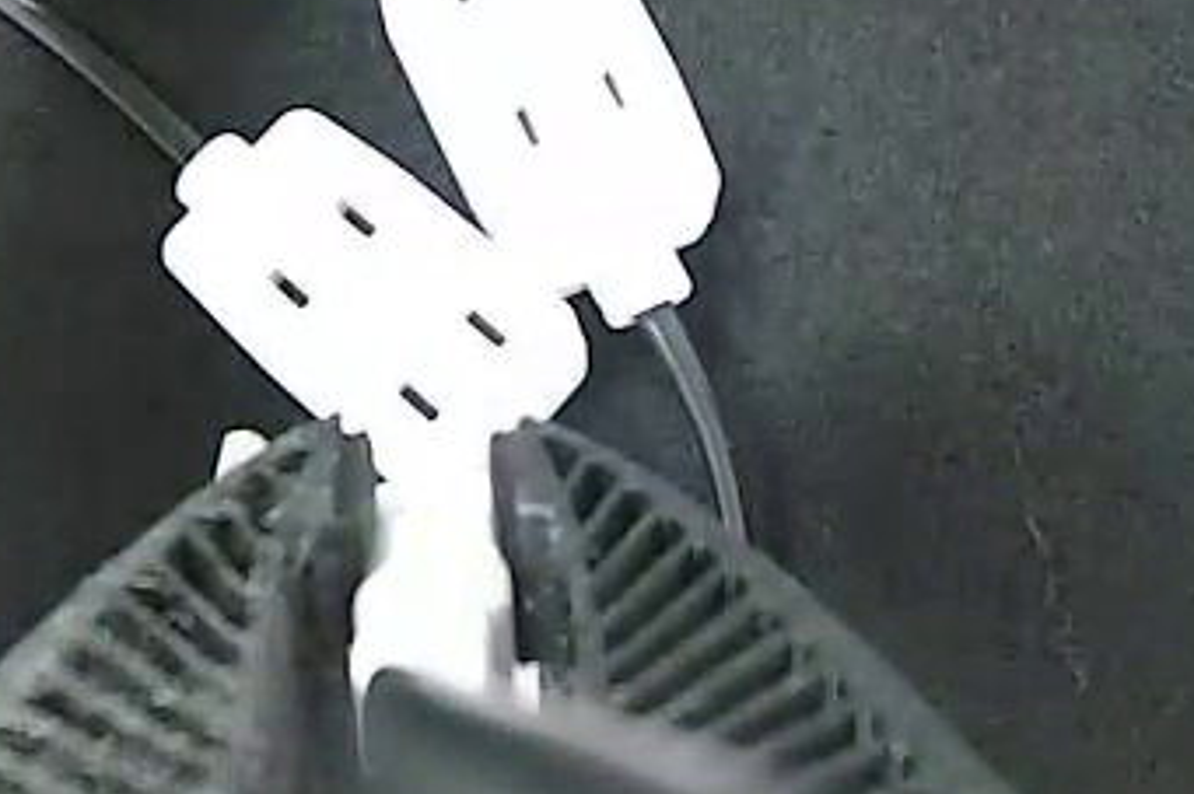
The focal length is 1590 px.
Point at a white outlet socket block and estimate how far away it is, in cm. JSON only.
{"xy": [393, 316], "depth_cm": 18.7}
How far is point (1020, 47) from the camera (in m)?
0.215
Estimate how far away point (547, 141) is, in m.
0.194
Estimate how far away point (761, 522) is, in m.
0.199
